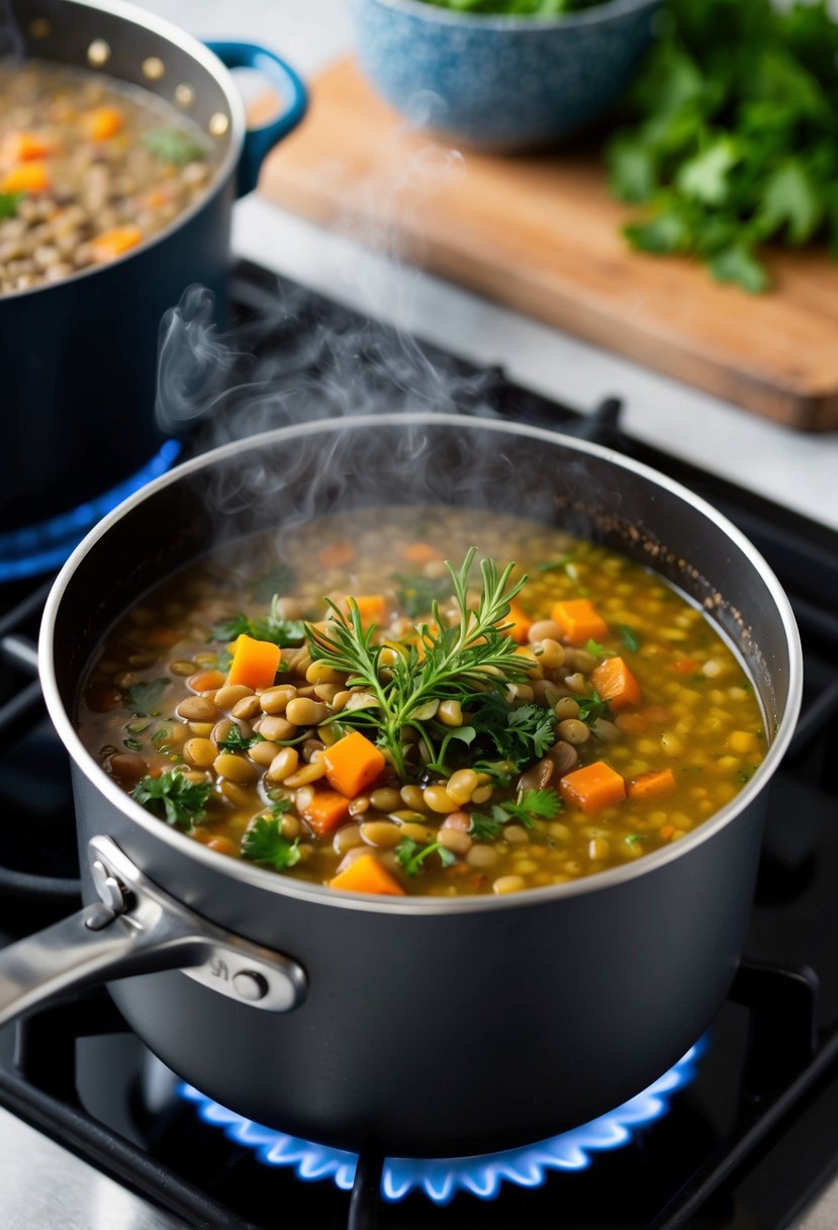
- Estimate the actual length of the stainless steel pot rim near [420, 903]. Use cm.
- It's about 18.8 cm long.
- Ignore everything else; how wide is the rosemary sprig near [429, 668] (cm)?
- My estimate is 6.4 cm.
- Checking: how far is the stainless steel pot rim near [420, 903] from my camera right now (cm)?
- 55.1 cm or so.
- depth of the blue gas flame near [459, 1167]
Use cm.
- Estimated at 64.3 cm.
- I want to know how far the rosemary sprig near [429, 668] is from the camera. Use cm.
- Depth: 64.7 cm.
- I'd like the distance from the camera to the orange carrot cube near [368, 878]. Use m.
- The orange carrot cube near [368, 878] sits about 0.612 m away.
